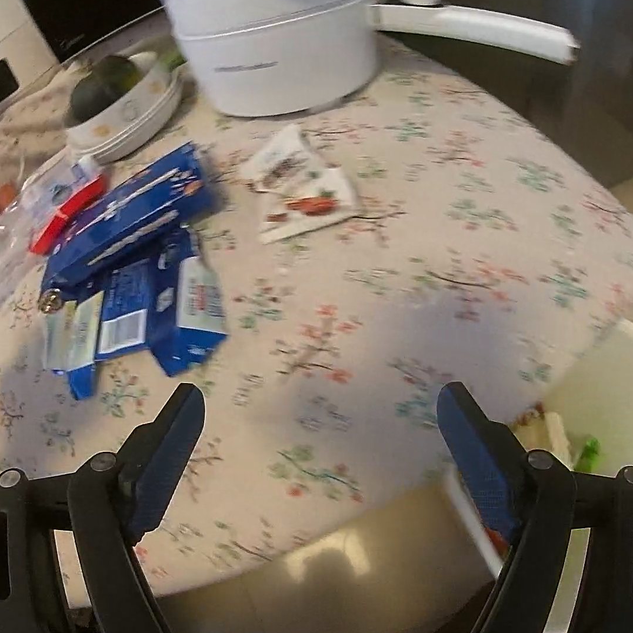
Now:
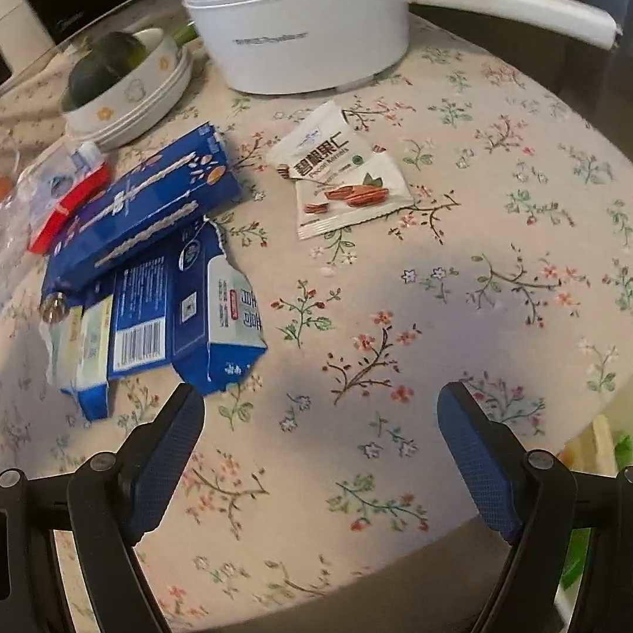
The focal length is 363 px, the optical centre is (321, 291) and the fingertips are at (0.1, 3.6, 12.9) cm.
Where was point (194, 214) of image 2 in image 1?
[174, 221]
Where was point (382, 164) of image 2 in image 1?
[334, 178]
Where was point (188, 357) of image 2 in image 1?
[162, 341]
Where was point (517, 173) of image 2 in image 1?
[464, 184]
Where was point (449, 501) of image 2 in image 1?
[379, 473]
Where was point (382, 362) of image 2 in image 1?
[324, 348]
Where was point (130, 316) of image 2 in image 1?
[117, 308]
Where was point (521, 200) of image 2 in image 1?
[464, 208]
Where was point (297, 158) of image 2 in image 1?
[263, 174]
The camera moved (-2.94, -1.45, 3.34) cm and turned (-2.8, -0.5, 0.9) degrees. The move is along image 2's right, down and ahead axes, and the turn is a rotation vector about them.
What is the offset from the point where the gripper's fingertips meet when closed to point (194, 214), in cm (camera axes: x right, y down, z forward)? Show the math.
Same point in image 1: (174, 221)
Lens distortion: too large to triangulate
Depth ~ 24.4 cm
Right of the camera ~ -9.1 cm
Down from the camera ~ -5.5 cm
From the fingertips = (right, down, depth) - fingertips = (-9.1, -5.5, 24.4) - (0.1, 3.6, 12.9) = (-9.2, -9.1, 11.5) cm
Would the fingertips close on that exact spot? no
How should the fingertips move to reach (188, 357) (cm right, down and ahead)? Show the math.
Same point in image 1: (162, 341)
Lens distortion: large, but it mostly cancels out here
Without the rotation = (162, 341) rotated by (2.8, 0.5, -0.9) degrees = (167, 325)
Parallax in y = 325 - 357 = -32 px
Pixels from centre = 325 - 291 = 34 px
Depth = (focal length * move down - pixels from centre * move ahead) / parallax = (363 * (-1.45) - 34 * 3.34) / (-32) = (-526.35 - 113.56) / (-32) = -639.91 / (-32) = 20.0 cm
Right of the camera ~ -7.8 cm
Down from the camera ~ 3.8 cm
From the fingertips = (right, down, depth) - fingertips = (-7.8, 3.8, 20.0) - (0.1, 3.6, 12.9) = (-7.9, 0.2, 7.1) cm
Would the fingertips close on that exact spot? no
